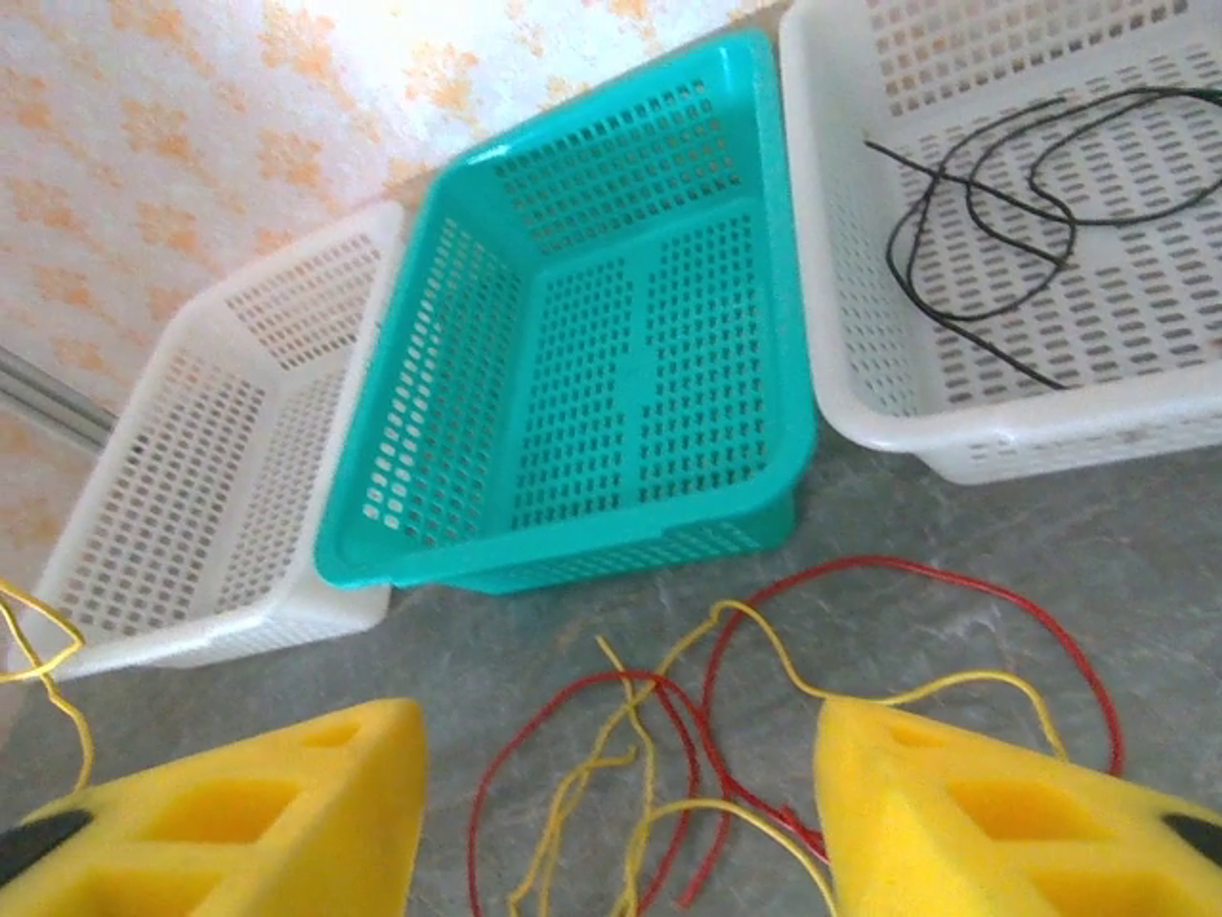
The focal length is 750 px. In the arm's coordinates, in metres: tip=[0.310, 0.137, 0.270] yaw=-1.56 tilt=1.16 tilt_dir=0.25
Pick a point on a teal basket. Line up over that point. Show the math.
Teal basket: at (587, 405)
Where the gripper would land: (948, 916)
Error right in the picture ≈ -0.154 m
Error up in the picture ≈ 0.300 m
Picture right, in the arm's axes = (cos(yaw), sin(yaw)) = (cos(-1.56), sin(-1.56)) = (0.011, -1.000)
Picture up, in the arm's axes = (-sin(yaw), cos(yaw)) = (1.000, 0.011)
Move = error right × picture right + error up × picture up = -0.154 × (0.011, -1.000) + 0.300 × (1.000, 0.011) = (0.298, 0.157) m
Goal = tip + move = (0.310, 0.137) + (0.298, 0.157) = (0.608, 0.294) m
Distance to move = √(0.298² + 0.157²) = 0.337 m
Lined up to begin with (within 0.02 m)? 0.337 ≥ 0.02, so no
